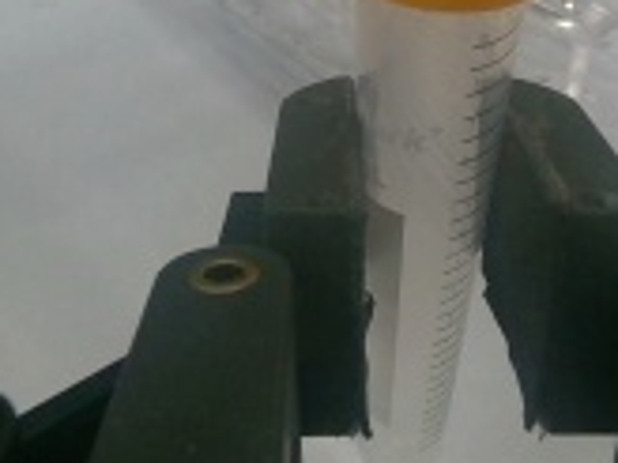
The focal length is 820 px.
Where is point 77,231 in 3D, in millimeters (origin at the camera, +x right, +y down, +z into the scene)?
(-64, 0, 232)

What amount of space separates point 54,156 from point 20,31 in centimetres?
6.7

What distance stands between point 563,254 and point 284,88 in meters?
0.196

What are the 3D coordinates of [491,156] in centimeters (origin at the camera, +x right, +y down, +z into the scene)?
(1.9, -0.8, 8.2)

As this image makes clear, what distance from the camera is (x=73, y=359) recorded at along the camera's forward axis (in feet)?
0.679

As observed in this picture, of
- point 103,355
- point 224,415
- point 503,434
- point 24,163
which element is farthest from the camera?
point 24,163

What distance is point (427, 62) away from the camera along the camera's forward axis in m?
0.068

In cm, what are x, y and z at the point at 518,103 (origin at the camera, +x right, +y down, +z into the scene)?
(2.3, -1.4, 8.8)

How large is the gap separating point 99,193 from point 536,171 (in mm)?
182

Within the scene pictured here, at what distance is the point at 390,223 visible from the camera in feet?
0.282

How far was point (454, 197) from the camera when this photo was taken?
0.268 feet

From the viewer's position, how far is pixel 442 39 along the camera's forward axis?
6.6 cm

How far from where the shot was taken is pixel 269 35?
278 millimetres

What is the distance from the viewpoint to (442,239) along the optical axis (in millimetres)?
87

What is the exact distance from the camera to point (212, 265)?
7.3cm

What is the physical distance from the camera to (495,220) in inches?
3.53

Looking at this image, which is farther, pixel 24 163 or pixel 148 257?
pixel 24 163

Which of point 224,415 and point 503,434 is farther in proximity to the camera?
point 503,434

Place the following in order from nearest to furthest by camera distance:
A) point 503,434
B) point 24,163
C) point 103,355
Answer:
point 503,434 → point 103,355 → point 24,163

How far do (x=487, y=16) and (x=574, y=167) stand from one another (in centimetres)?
2.1

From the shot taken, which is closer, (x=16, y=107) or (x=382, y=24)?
(x=382, y=24)

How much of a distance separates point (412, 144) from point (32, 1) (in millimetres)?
262
